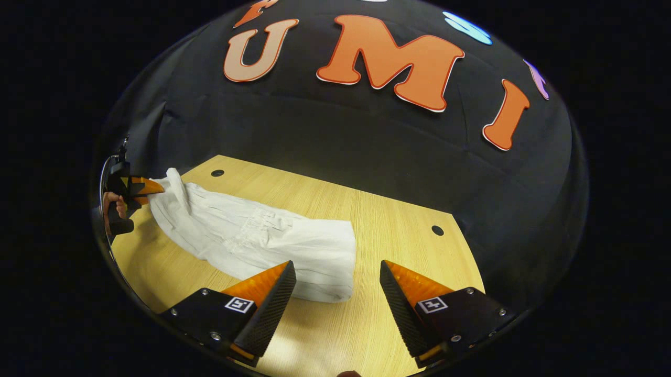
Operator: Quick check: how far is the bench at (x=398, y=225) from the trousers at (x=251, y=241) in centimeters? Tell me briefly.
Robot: Somewhere around 43.8 cm.
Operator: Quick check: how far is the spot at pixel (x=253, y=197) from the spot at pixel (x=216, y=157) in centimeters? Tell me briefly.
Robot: Somewhere around 44.6 cm.
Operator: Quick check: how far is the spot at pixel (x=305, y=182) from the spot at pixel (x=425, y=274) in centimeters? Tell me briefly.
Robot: Somewhere around 54.2 cm.
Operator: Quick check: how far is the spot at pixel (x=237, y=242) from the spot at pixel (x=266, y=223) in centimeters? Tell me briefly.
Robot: Somewhere around 8.4 cm.
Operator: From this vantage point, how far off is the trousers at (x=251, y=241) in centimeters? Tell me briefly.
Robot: That's 30.8 cm.
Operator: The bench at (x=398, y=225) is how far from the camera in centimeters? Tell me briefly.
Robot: It's roughly 51.9 cm from the lens.
